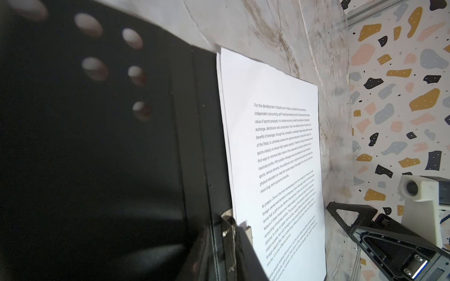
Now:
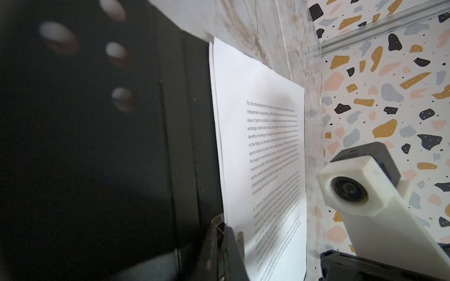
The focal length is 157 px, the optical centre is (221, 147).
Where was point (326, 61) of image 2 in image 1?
[354, 33]
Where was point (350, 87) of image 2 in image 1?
[383, 58]
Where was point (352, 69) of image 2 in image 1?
[385, 37]
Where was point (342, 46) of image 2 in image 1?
[372, 14]
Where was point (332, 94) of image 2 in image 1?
[361, 68]
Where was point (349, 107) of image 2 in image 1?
[381, 81]
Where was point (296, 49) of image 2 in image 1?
[318, 31]
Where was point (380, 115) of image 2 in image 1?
[419, 85]
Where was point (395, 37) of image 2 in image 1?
out of view
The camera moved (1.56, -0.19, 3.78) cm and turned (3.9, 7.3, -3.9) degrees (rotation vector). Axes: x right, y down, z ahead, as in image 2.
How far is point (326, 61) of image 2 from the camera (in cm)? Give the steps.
Same point in image 1: (354, 33)
Lens distortion: small, but non-square pixels can throw off triangulation
Estimated depth ≈ 55.1 cm
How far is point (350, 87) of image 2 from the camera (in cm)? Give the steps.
Same point in image 1: (383, 58)
Lens distortion: small, but non-square pixels can throw off triangulation
Estimated depth ≈ 51.6 cm
